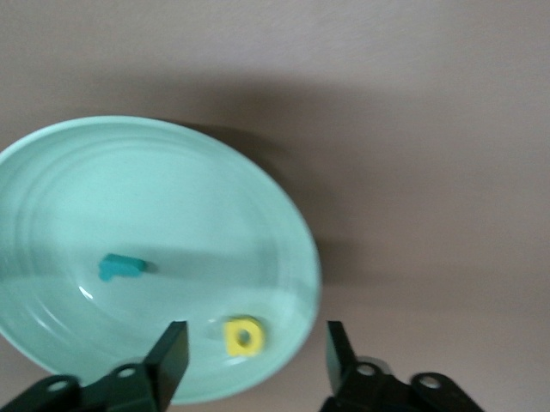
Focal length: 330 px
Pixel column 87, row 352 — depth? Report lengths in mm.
Roughly 231 millimetres.
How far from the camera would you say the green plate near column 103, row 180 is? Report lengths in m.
0.189 metres or so.
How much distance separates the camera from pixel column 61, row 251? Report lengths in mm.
Estimated at 207 millimetres.
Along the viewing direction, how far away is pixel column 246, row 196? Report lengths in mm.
About 190 millimetres.
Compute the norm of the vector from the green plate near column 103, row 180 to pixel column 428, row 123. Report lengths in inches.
I get 7.3 inches.
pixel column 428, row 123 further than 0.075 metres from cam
yes
